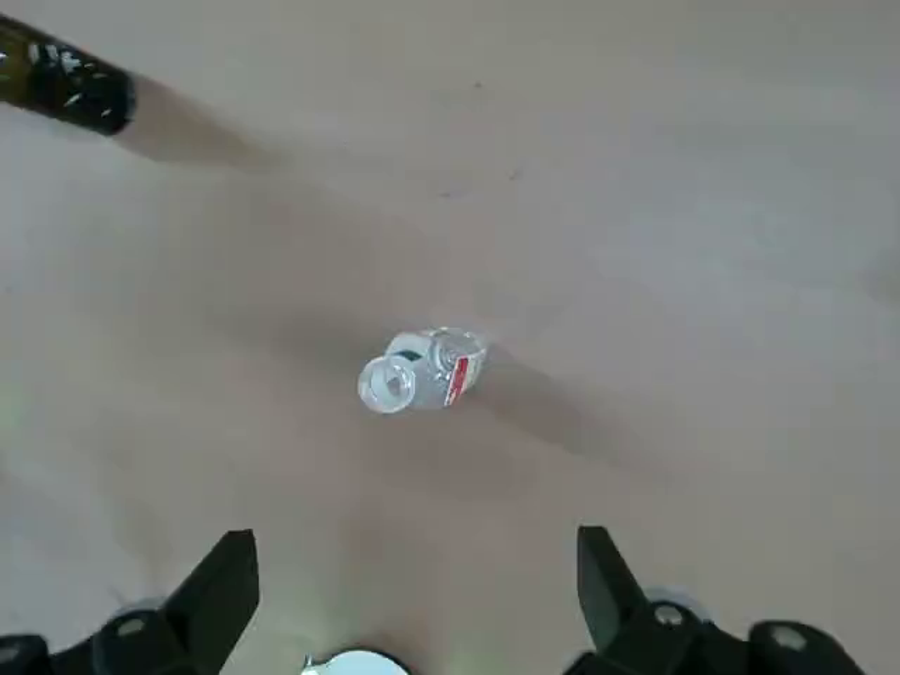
[INFO] jaw alignment to the drink seen at [418, 371]: left 17 millimetres and up 1 millimetre
[INFO] end effector to the drink seen at [418, 371] axial: 254 millimetres
